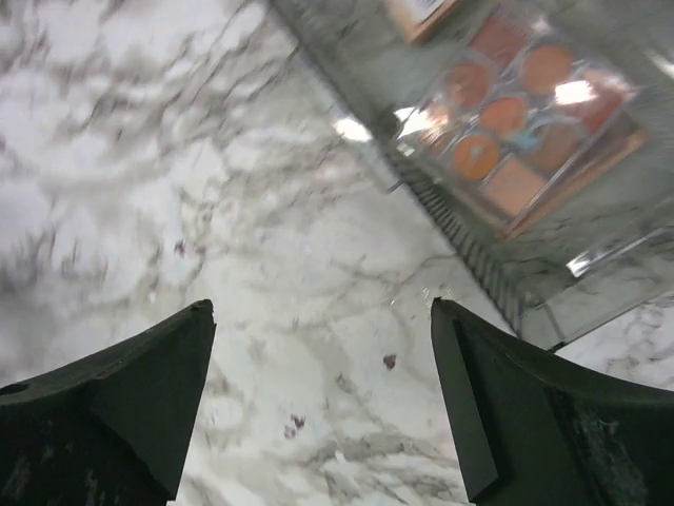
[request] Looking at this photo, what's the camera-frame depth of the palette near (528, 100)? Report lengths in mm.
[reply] The distance from the camera to the palette near (528, 100) is 164mm.
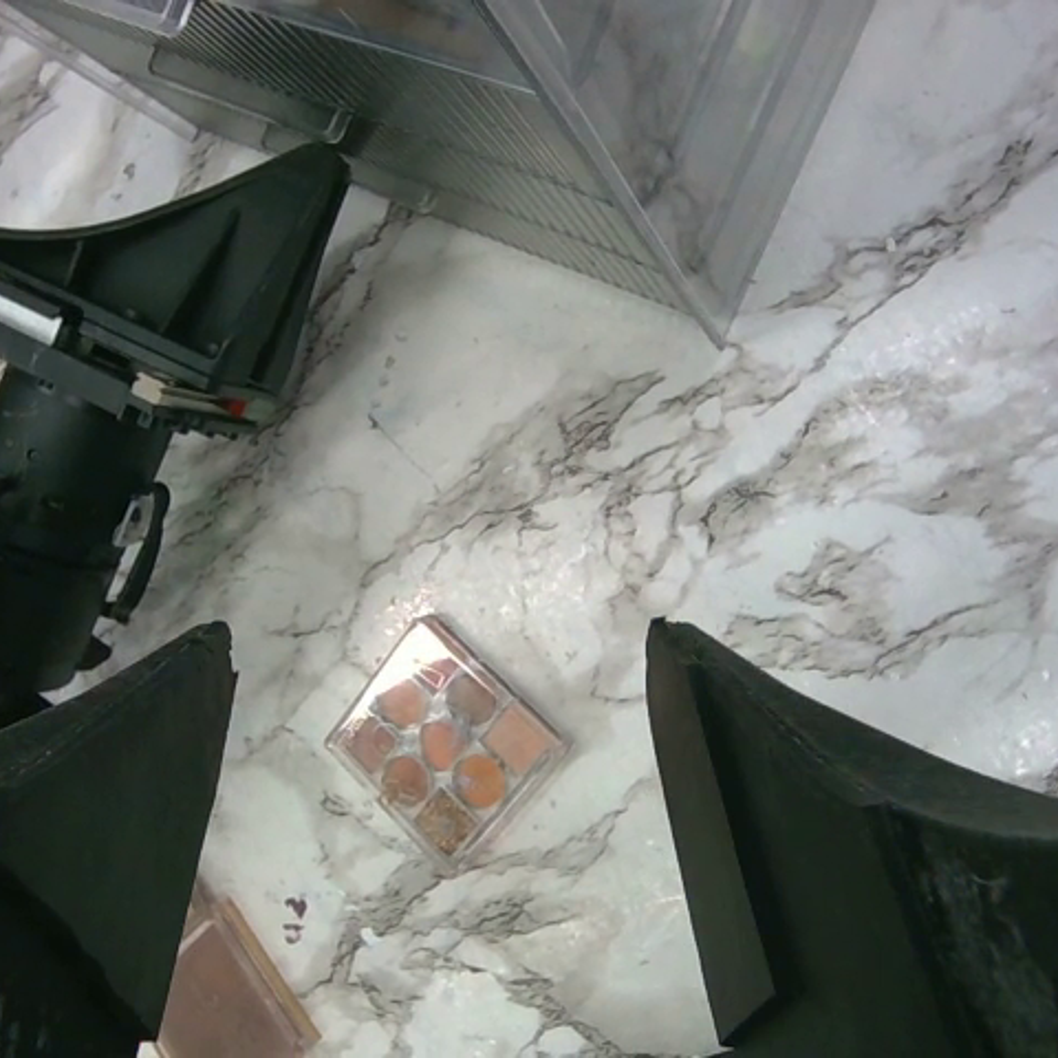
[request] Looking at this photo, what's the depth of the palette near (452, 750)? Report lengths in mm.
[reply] The distance from the camera to the palette near (452, 750) is 311mm.
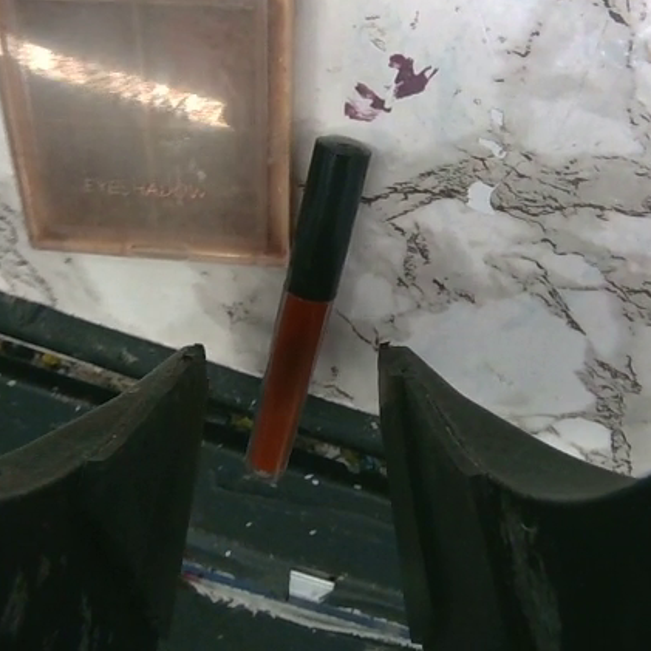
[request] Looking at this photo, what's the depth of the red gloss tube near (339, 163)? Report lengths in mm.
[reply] The distance from the camera to the red gloss tube near (339, 163) is 137mm.
